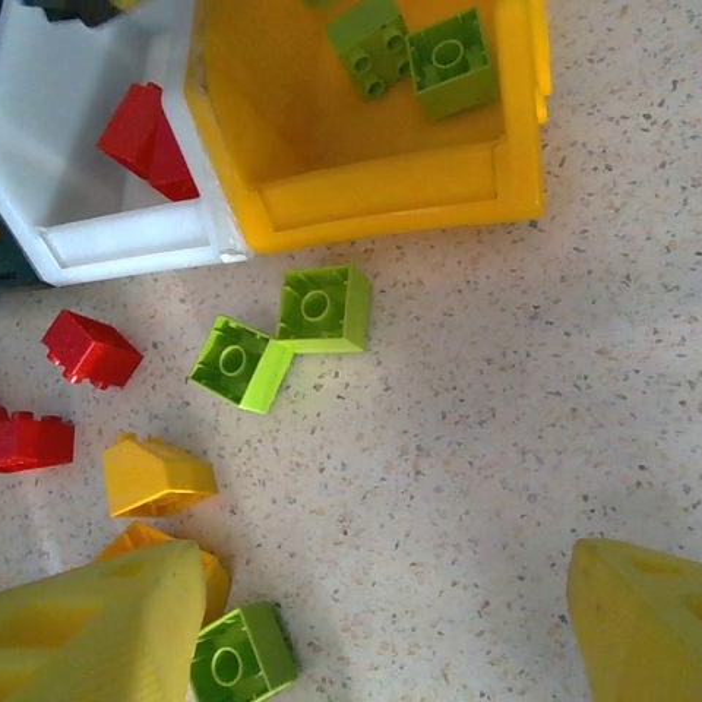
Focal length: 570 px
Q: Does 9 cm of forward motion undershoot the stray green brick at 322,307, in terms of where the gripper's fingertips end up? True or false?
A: True
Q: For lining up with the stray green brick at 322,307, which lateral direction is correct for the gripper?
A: Left
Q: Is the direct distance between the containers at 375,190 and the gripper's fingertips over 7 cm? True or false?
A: True
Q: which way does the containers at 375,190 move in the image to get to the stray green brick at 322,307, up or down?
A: Down
